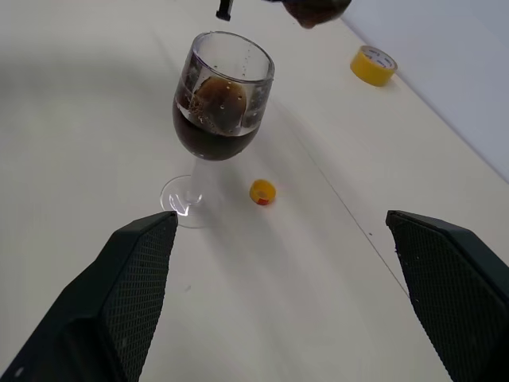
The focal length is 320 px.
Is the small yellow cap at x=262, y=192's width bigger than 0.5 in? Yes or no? Yes
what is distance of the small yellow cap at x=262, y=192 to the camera The small yellow cap at x=262, y=192 sits about 0.365 m away.
